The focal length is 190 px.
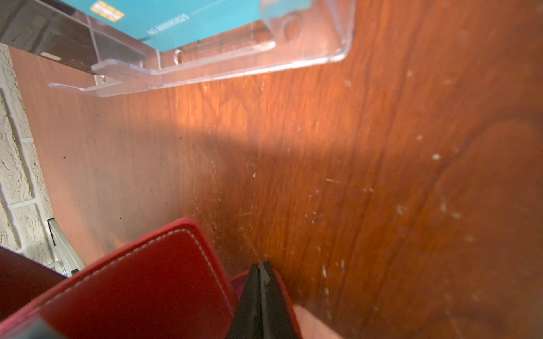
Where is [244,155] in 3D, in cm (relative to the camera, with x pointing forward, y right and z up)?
(8.8, -0.7, 0.4)

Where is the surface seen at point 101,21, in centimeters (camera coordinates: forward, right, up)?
(7.9, -6.6, 5.6)

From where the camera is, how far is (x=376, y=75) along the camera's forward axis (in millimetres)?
55

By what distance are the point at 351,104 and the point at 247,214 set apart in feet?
0.211

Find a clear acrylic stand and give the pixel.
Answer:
(235, 64)

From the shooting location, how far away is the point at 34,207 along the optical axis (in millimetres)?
483

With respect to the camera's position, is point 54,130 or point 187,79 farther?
point 54,130

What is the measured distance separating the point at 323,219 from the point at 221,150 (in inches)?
2.21

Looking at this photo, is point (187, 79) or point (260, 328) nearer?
point (260, 328)

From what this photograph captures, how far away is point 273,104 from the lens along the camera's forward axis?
0.246ft

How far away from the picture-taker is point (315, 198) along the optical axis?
7.3 centimetres

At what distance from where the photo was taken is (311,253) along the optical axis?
0.079 meters

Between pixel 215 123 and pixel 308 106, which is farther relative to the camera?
pixel 215 123

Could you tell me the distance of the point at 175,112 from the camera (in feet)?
0.362

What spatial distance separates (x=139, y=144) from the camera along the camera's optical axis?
143mm

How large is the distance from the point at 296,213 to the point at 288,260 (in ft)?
0.075

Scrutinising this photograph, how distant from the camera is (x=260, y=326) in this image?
0.210 ft

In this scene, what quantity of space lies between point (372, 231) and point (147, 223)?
0.168 m
